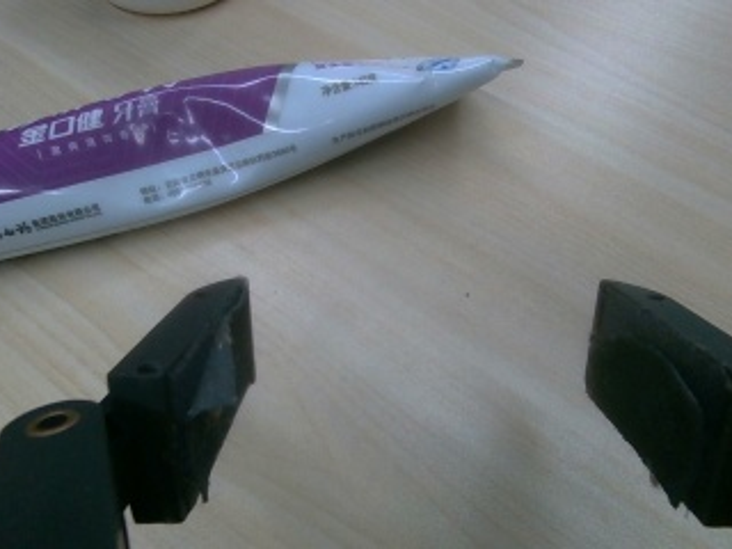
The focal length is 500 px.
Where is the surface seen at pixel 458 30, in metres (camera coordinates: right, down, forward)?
(0.038, -0.098, 0.199)

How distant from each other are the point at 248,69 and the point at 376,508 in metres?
0.12

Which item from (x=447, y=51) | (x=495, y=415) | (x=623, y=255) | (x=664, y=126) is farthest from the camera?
(x=447, y=51)

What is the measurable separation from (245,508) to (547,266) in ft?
0.34

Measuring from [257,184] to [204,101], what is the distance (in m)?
0.03

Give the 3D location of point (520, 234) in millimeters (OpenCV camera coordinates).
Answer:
(47, -12, 152)

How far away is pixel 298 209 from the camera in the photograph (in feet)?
0.52

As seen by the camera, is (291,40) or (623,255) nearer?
(623,255)

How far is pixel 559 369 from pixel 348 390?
0.185 feet

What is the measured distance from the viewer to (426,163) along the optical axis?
6.52 inches

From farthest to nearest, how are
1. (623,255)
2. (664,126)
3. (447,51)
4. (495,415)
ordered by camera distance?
(447,51), (664,126), (623,255), (495,415)

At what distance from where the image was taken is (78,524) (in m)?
0.05

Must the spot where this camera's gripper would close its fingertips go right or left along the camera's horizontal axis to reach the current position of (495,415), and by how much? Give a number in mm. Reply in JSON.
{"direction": "right", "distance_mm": 22}

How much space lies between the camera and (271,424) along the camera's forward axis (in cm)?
12.6

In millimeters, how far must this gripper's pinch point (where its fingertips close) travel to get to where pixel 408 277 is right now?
34

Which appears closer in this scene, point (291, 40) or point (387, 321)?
point (387, 321)

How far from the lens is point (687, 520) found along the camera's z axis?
4.51 inches

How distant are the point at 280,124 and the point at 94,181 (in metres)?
0.05

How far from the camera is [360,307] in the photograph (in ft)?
0.46

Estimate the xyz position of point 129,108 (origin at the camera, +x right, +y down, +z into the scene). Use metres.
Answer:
(-0.066, -0.046, 0.140)

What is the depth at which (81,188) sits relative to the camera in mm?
135

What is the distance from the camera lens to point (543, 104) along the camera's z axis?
0.587 feet

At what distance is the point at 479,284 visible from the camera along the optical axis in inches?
5.66

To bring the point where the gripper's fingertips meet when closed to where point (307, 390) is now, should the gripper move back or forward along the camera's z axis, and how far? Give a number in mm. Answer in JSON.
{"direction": "forward", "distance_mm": 18}

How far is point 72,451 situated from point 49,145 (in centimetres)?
10.7

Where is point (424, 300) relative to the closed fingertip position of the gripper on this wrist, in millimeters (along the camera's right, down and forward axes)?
(6, 1, 30)

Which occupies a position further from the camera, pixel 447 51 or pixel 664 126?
pixel 447 51
